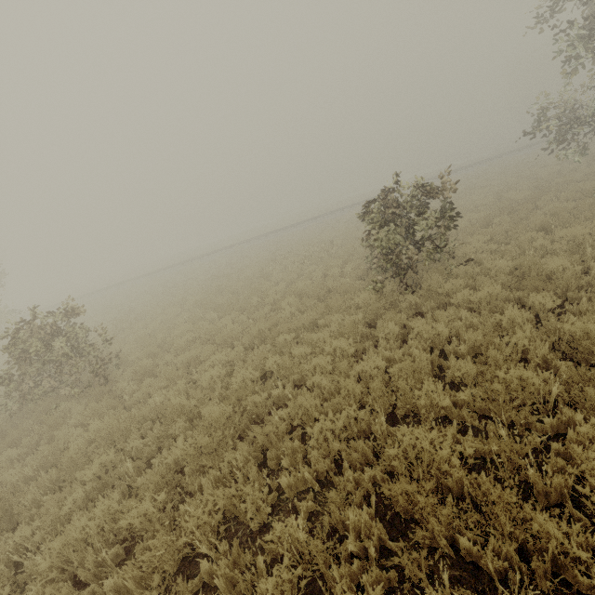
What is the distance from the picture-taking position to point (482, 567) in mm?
2865

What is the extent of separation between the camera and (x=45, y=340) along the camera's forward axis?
350 inches

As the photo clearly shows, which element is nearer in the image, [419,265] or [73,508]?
[73,508]

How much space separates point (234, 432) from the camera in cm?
541

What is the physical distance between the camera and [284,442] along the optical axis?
15.1 feet

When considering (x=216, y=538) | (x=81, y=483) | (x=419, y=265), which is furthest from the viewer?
(x=419, y=265)

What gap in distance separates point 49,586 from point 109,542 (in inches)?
26.6

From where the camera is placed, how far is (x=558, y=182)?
48.3 ft

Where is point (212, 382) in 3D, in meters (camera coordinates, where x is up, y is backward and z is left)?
(-2.01, -7.03, 2.01)

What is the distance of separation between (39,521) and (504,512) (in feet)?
21.9

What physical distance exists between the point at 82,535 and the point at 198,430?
2073 millimetres

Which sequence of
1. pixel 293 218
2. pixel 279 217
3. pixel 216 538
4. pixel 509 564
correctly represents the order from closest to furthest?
pixel 509 564
pixel 216 538
pixel 293 218
pixel 279 217

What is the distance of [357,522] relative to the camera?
333 centimetres

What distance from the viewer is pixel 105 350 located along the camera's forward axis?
40.3ft

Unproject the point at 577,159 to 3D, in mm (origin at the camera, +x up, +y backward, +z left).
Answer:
(5398, -11633, -10960)

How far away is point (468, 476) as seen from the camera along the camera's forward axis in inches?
134

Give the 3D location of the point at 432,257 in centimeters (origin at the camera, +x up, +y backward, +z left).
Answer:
(114, -858, -390)

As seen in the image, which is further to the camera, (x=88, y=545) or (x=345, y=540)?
(x=88, y=545)

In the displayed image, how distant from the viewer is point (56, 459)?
6582mm

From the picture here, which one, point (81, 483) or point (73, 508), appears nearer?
point (73, 508)

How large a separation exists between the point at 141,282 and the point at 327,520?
3265 cm

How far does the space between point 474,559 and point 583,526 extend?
1100mm

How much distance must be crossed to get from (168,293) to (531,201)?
2013 cm
